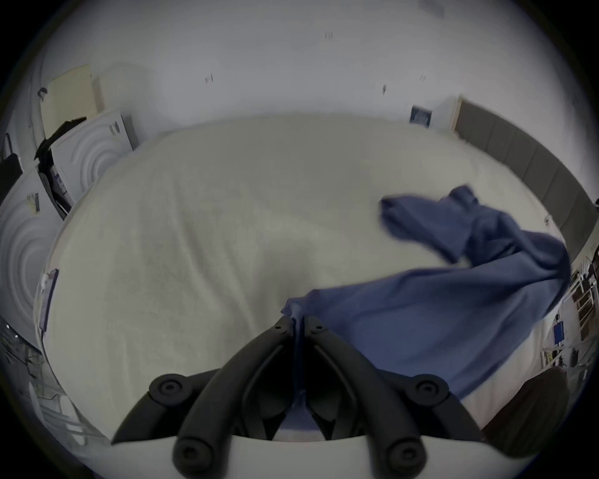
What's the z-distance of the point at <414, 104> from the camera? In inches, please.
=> roughly 28.7 inches
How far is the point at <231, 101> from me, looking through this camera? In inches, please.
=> roughly 16.9 inches
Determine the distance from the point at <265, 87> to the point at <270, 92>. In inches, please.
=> roughly 1.2 inches
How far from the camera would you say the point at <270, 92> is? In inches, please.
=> roughly 17.4 inches
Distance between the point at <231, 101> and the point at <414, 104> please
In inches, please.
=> roughly 41.5 inches
